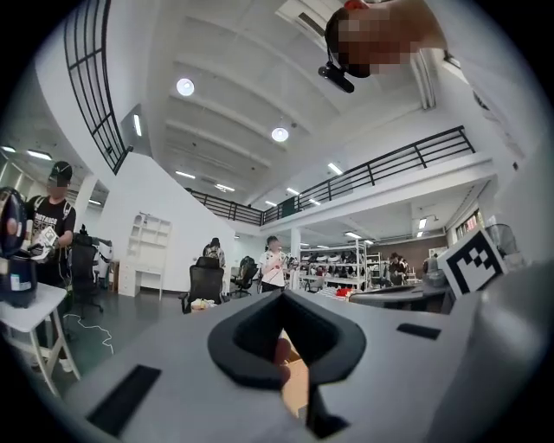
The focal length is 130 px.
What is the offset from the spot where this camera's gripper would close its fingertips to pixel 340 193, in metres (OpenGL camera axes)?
(1.843, 0.891, -3.486)

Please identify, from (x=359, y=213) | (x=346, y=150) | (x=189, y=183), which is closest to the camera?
(x=359, y=213)

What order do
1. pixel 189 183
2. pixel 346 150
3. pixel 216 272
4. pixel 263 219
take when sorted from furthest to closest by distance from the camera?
pixel 189 183 > pixel 263 219 > pixel 346 150 > pixel 216 272

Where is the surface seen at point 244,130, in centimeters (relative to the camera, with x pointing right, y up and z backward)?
(-142.6, 392.1, -482.6)

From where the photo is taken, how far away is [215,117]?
4.121 m

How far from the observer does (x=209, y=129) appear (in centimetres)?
463.1

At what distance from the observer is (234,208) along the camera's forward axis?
19.513 feet

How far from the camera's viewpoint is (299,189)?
7197 mm

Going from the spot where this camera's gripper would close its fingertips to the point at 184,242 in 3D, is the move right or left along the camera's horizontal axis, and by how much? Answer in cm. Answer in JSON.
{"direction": "left", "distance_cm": 260.8}

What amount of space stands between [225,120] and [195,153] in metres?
2.581

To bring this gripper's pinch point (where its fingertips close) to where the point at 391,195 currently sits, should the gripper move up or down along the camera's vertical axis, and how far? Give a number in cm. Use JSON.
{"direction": "up", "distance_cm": 61.3}

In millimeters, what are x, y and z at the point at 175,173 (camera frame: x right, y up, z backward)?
(-6499, 3062, -6748)

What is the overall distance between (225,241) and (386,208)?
4.670 meters

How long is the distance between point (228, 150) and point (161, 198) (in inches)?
161.02

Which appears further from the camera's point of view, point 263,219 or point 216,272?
point 263,219

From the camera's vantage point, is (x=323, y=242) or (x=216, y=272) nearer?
(x=216, y=272)

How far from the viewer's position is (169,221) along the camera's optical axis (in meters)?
2.962

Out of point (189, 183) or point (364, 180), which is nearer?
point (364, 180)

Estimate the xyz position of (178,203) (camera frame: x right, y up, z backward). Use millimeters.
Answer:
(-2848, 516, -3210)

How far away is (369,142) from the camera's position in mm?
3073

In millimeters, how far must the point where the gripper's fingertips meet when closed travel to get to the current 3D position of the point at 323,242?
7399

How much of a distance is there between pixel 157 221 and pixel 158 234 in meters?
0.349

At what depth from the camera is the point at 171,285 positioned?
2686mm

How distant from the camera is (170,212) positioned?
3.023 metres

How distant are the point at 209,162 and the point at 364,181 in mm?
7102

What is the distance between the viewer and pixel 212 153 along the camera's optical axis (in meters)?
5.788

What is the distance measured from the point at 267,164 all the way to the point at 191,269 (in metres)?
6.171
